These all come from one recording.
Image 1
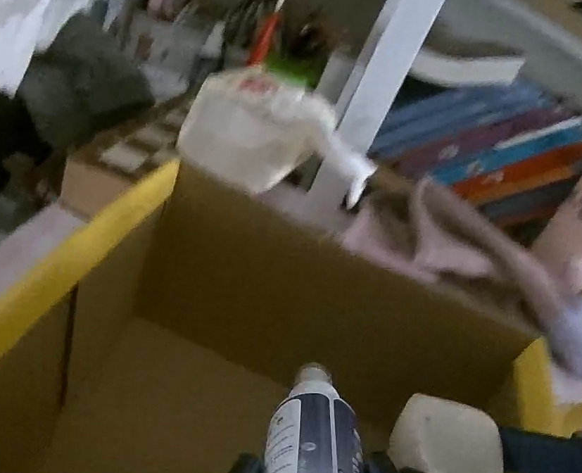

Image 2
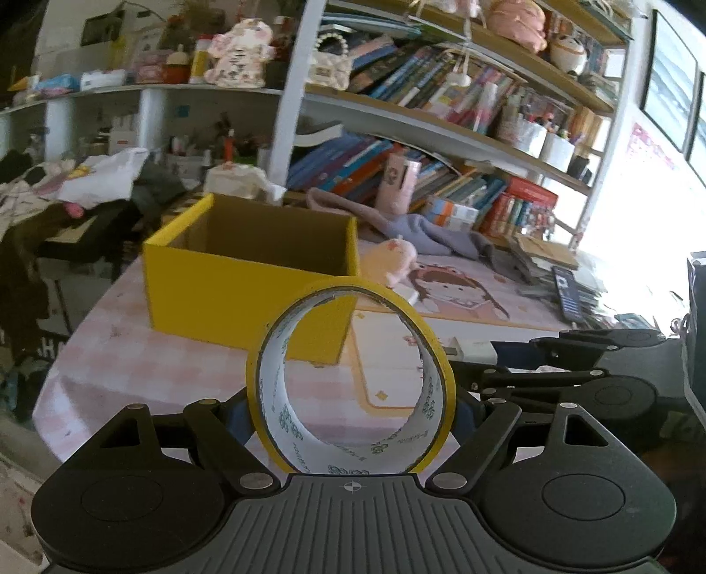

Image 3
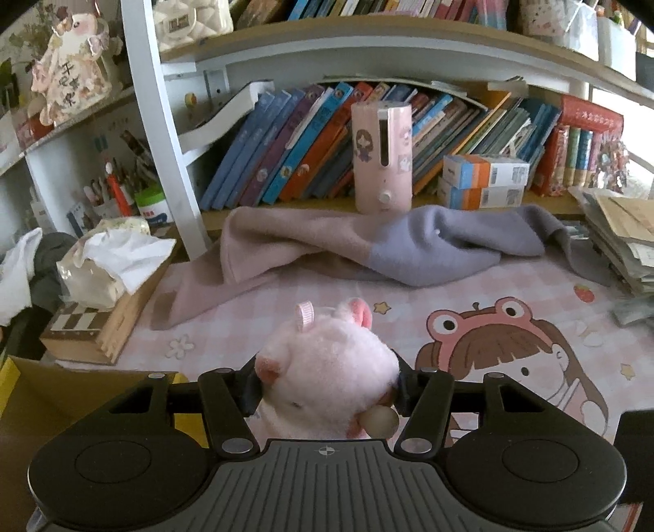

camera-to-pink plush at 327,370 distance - 10.0 cm
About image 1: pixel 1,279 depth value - 31.8 cm
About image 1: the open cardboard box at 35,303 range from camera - 18.2 cm
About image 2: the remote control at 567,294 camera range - 69.8 cm
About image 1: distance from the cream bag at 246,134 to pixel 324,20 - 39.9 cm
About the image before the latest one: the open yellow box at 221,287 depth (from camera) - 32.2 cm
